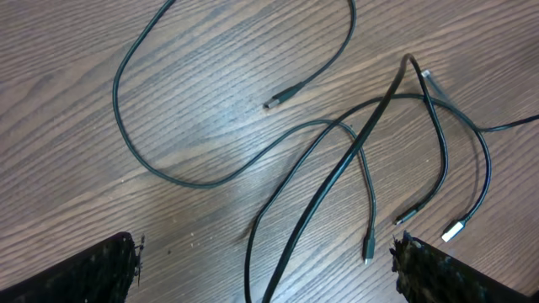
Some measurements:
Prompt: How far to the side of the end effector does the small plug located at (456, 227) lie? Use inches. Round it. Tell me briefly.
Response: Maybe 9 inches to the right.

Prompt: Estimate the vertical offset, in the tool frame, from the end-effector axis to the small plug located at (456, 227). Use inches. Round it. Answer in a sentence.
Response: Go 6 inches down.

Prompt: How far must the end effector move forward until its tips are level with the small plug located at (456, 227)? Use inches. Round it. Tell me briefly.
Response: 7 inches ahead.

